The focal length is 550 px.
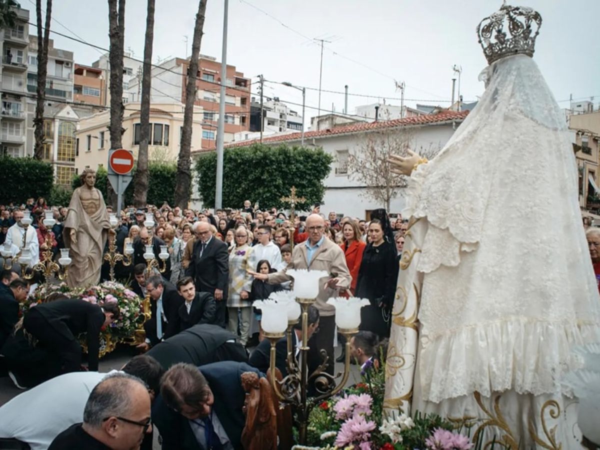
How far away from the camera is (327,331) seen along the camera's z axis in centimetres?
611

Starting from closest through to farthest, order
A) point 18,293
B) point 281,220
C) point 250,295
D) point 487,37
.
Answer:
point 487,37 → point 18,293 → point 250,295 → point 281,220

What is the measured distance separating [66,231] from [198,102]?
51.0 m

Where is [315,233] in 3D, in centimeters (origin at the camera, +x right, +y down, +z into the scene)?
(18, 10, 634)

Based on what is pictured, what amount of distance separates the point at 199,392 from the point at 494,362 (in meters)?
1.81

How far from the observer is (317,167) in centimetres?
2505

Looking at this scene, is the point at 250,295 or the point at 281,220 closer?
the point at 250,295

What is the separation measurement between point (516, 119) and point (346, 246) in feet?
17.2

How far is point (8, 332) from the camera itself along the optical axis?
615cm

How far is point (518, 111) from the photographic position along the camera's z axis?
9.41 feet

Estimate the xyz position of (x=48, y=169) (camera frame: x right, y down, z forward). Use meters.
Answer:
(-12.10, -2.66, 26.33)

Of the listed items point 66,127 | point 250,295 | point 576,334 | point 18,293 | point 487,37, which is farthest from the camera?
point 66,127

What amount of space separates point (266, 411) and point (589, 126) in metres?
46.1

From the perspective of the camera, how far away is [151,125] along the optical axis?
4131cm

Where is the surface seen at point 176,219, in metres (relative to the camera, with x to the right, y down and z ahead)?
(-3.10, -0.14, 13.70)

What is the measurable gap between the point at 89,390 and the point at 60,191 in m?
42.5

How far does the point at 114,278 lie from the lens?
9.41 metres

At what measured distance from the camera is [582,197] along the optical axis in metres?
31.1

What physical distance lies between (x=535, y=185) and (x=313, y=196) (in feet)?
74.0

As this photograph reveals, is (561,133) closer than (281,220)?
Yes

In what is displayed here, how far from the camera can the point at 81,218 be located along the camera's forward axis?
7961 mm

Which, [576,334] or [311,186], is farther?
[311,186]

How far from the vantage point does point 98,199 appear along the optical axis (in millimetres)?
8156
